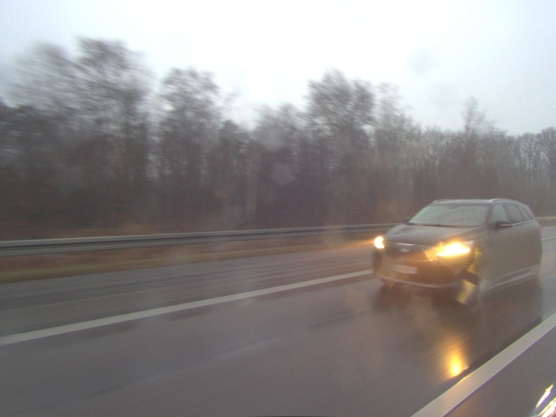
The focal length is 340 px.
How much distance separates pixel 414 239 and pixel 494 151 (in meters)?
46.0

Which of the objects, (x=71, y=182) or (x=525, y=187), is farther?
(x=525, y=187)

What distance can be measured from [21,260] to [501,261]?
947 centimetres

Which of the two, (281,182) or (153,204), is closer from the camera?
(281,182)

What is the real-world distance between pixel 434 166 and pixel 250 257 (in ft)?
69.1

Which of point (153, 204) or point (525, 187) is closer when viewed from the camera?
point (525, 187)

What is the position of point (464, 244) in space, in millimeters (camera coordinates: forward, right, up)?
(5498, 3039, -567)

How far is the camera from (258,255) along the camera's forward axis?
10588 millimetres

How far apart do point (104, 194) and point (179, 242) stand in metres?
39.0

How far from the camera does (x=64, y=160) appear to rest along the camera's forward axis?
3512 cm

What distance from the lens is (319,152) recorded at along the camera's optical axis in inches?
1650

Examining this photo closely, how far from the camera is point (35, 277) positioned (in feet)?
24.3

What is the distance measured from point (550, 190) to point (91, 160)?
54757 millimetres

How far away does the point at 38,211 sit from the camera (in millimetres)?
34003

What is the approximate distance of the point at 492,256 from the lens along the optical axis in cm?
546

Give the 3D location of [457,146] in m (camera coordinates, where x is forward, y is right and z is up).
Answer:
(47.50, 25.25, 8.45)

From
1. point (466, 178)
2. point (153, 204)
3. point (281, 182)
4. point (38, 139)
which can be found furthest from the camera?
point (153, 204)

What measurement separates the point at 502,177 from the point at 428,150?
1244 inches

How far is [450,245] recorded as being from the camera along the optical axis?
18.0ft

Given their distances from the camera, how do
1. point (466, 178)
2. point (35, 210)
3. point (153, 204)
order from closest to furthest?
point (35, 210)
point (466, 178)
point (153, 204)

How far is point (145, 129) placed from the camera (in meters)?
59.1

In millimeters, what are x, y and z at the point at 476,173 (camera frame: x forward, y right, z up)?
(43347, 25542, 4296)

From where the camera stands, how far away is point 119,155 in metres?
46.5
